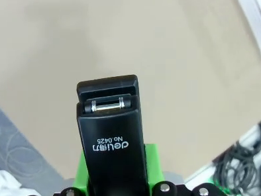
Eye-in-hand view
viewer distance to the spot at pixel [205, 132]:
43 cm
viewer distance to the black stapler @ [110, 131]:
11 cm
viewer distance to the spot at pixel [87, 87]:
12 cm
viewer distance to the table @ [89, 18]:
33 cm
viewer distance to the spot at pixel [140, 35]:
35 cm
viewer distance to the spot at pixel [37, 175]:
135 cm
